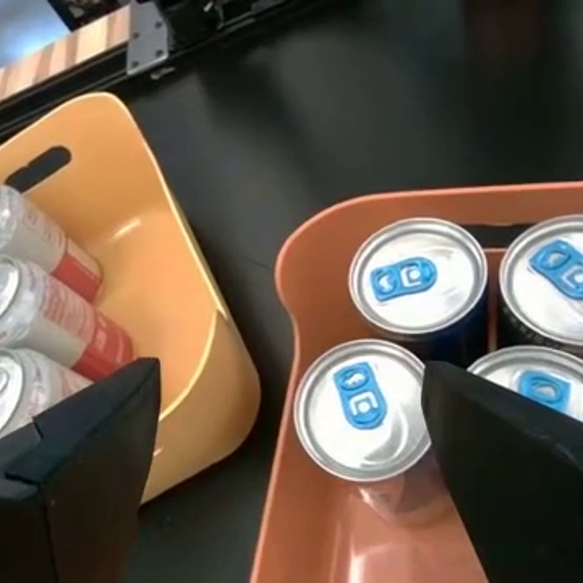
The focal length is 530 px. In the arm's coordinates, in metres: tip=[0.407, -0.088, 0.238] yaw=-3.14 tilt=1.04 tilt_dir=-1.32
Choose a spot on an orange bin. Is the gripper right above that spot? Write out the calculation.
Orange bin: at (329, 541)
Spot straight below the gripper: (379, 499)
Offset right in the image ≈ -0.048 m
Offset up in the image ≈ 0.013 m (measured parallel to the ground, though from here the point appears below the landing spot)
Image right, in the arm's axes = (cos(yaw), sin(yaw)) = (cos(-3.14), sin(-3.14)) = (-1.000, -0.002)
Image up, in the arm's axes = (-sin(yaw), cos(yaw)) = (0.002, -1.000)
Move = offset right · image right + offset up · image up = -0.048 · (-1.000, -0.002) + 0.013 · (0.002, -1.000) = (0.048, -0.013) m
Goal = tip + move = (0.407, -0.088) + (0.048, -0.013) = (0.455, -0.101) m
Distance to move = √(0.048² + (-0.013)²) = 0.050 m
Lined up (within 0.02 m)? 0.050 ≥ 0.02, so no
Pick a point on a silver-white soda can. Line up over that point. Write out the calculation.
Silver-white soda can: at (12, 308)
Spot straight below the gripper: (379, 499)
Offset right in the image ≈ -0.195 m
Offset up in the image ≈ 0.127 m
Image right, in the arm's axes = (cos(yaw), sin(yaw)) = (cos(-3.14), sin(-3.14)) = (-1.000, -0.002)
Image up, in the arm's axes = (-sin(yaw), cos(yaw)) = (0.002, -1.000)
Move = offset right · image right + offset up · image up = -0.195 · (-1.000, -0.002) + 0.127 · (0.002, -1.000) = (0.195, -0.127) m
Goal = tip + move = (0.407, -0.088) + (0.195, -0.127) = (0.602, -0.215) m
Distance to move = √(0.195² + (-0.127)²) = 0.233 m
Lined up before moving (within 0.02 m)? 0.233 ≥ 0.02, so no
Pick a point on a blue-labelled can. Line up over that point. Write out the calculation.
Blue-labelled can: at (553, 378)
Spot straight below the gripper: (379, 499)
Offset right in the image ≈ 0.062 m
Offset up in the image ≈ 0.030 m
Image right, in the arm's axes = (cos(yaw), sin(yaw)) = (cos(-3.14), sin(-3.14)) = (-1.000, -0.002)
Image up, in the arm's axes = (-sin(yaw), cos(yaw)) = (0.002, -1.000)
Move = offset right · image right + offset up · image up = 0.062 · (-1.000, -0.002) + 0.030 · (0.002, -1.000) = (-0.062, -0.030) m
Goal = tip + move = (0.407, -0.088) + (-0.062, -0.030) = (0.345, -0.118) m
Distance to move = √((-0.062)² + (-0.030)²) = 0.069 m
Lined up before moving (within 0.02 m)? 0.069 ≥ 0.02, so no
